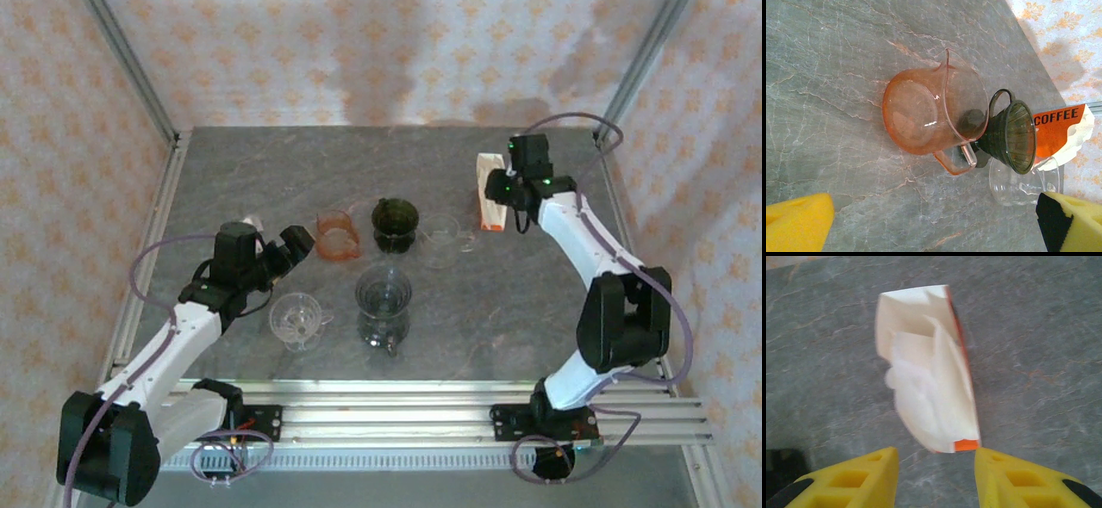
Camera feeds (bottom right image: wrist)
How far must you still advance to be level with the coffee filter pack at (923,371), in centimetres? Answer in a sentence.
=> Only counting the approach direction, the coffee filter pack at (923,371) is forward of the fingertip plane by 7.1 centimetres.
